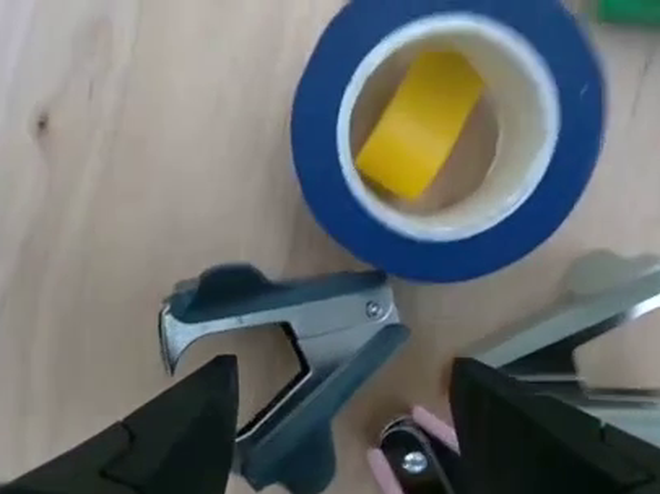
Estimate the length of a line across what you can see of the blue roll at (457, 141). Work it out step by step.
Physical size ≈ 6.0 cm
Endpoints: (291, 141), (600, 141)
Size in the image = 600 − 291 = 309 px
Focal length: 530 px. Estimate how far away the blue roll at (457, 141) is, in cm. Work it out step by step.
Distance = focal length × physical size / size in the image = 530 × 6.0 / 309 = 10.3 cm
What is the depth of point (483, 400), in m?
0.09
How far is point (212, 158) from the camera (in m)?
0.13
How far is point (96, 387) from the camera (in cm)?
12.9
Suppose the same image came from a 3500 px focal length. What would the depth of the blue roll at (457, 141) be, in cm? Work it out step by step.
Distance = focal length × physical size / size in the image = 3500 × 6.0 / 309 = 68.0 cm
